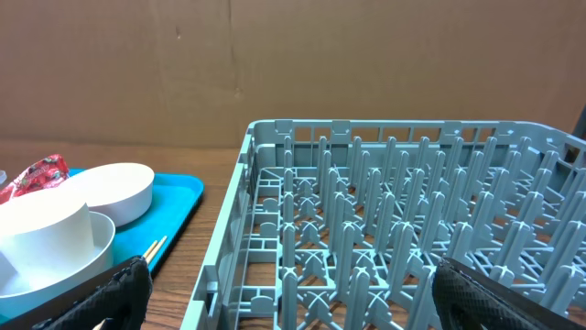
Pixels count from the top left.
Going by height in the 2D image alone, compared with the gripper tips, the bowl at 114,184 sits higher.
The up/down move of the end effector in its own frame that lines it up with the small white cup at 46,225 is 9 centimeters down.
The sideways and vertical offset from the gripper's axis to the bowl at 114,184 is 26 centimeters left and 14 centimeters down.
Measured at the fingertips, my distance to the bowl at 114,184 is 43 centimeters.
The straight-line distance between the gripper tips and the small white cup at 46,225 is 27 centimeters.
